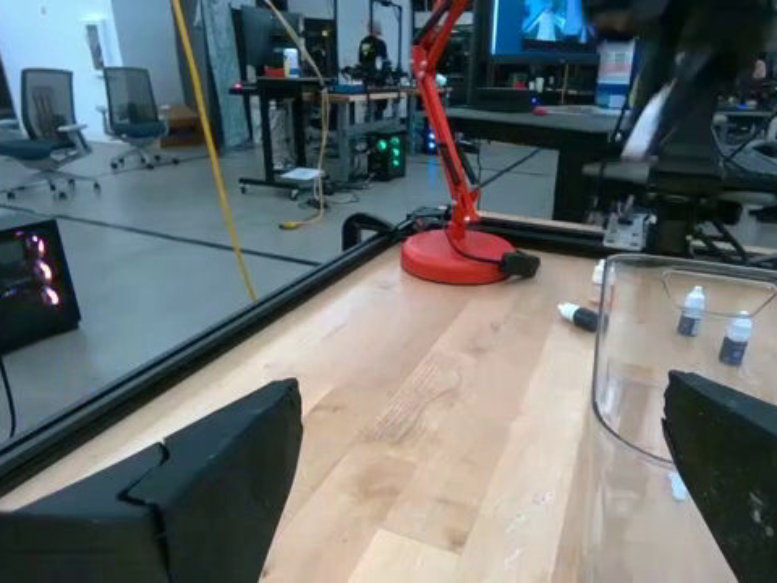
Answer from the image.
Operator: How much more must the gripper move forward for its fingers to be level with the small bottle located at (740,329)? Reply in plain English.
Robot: Looking down the gripper's axis, the fingertips are behind the small bottle located at (740,329) by 12.8 in.
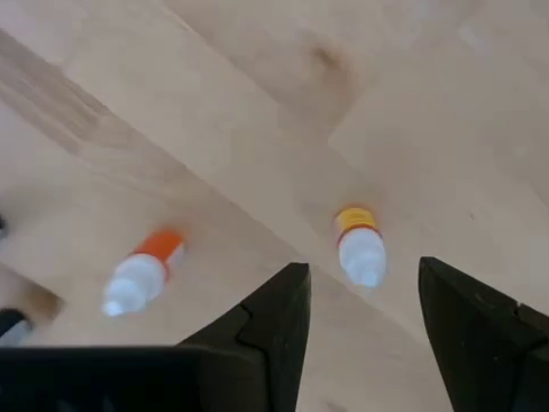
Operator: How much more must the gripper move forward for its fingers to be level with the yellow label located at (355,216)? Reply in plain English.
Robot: Looking down the gripper's axis, the fingertips are behind the yellow label located at (355,216) by 2.2 in.
